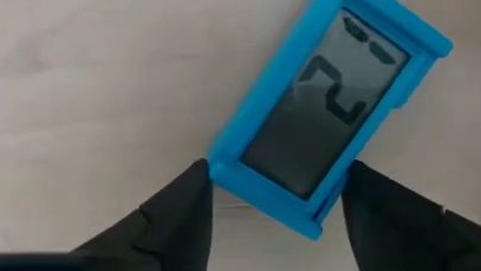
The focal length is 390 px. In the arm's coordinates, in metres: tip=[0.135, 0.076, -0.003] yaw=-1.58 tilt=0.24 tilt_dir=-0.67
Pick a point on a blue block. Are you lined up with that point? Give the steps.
Blue block: at (329, 101)
Going straight down, the gripper lands at: (277, 176)
Offset right in the image ≈ 0.011 m
Offset up in the image ≈ 0.023 m
Image right, in the arm's axes = (cos(yaw), sin(yaw)) = (cos(-1.58), sin(-1.58)) = (-0.009, -1.000)
Image up, in the arm's axes = (-sin(yaw), cos(yaw)) = (1.000, -0.009)
Move = offset right * image right + offset up * image up = 0.011 * (-0.009, -1.000) + 0.023 * (1.000, -0.009) = (0.023, -0.011) m
Goal = tip + move = (0.135, 0.076) + (0.023, -0.011) = (0.158, 0.065) m
Distance to move = sqrt(0.023^2 + (-0.011)^2) = 0.025 m
Lined up (within 0.02 m)? 0.025 >= 0.02, so no
